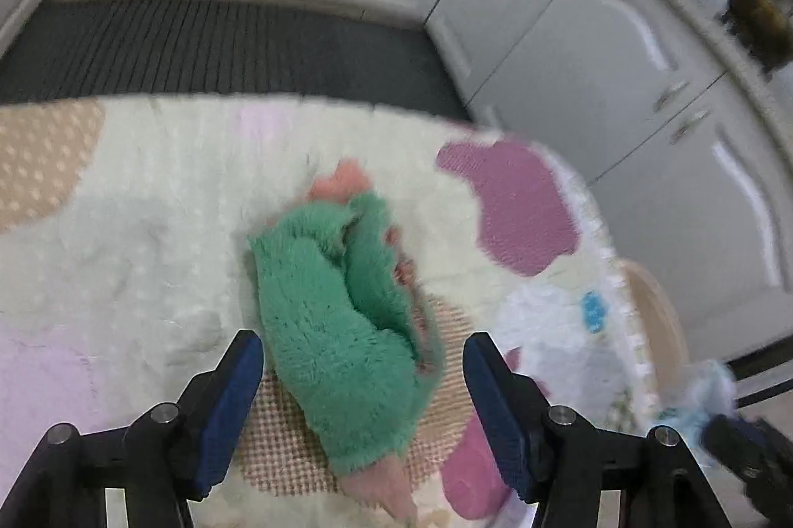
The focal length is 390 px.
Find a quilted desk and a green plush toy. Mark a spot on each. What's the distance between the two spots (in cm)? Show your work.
Quilted desk: pixel (55, 244), depth ≈ 13.8 cm
Green plush toy: pixel (341, 320), depth ≈ 13.5 cm
Gap in the image plane ≈ 13.9 cm
Depth gap = 13.8 − 13.5 = 0.3 cm
Distance = √(gap in the image plane² + depth gap²) = √(13.9² + 0.3²) = 13.9 cm
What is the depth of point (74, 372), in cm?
12.1
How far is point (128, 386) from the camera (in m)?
0.128
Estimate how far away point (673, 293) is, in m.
0.536
